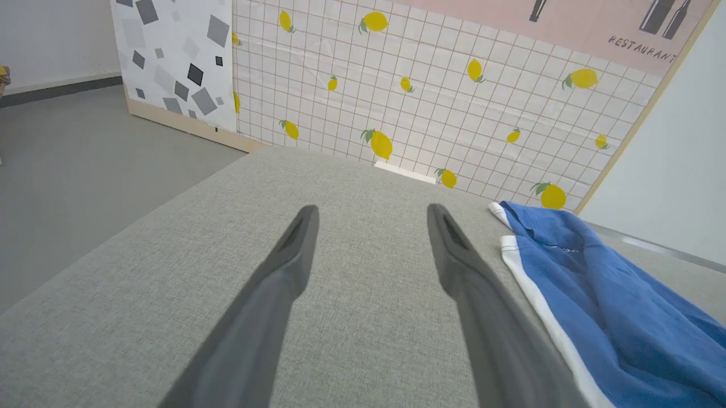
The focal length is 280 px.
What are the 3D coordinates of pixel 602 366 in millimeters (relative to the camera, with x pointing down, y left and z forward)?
(143, -199, 218)

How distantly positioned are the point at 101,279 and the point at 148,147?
110.0cm

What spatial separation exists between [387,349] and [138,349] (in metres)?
0.171

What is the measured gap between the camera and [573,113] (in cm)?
77.3

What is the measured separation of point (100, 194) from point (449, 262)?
1.112 metres

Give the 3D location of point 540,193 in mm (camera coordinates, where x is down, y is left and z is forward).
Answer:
(-1, -587, 902)

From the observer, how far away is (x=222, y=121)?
3.651 feet

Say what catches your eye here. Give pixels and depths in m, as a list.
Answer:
- lemon-patterned wall panel (454,85): 0.824 m
- garment (612,306): 0.247 m

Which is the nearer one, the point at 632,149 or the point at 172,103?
the point at 632,149

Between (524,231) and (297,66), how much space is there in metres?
0.844

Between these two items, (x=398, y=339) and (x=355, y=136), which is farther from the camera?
(x=355, y=136)

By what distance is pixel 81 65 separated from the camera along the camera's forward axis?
130.5 centimetres

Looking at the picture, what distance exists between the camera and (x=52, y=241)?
675 millimetres

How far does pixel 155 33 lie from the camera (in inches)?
39.39

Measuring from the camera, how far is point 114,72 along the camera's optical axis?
144.7 cm

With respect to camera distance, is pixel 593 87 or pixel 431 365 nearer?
pixel 431 365

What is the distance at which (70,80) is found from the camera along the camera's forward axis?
1.290m

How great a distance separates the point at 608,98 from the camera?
73.3 centimetres
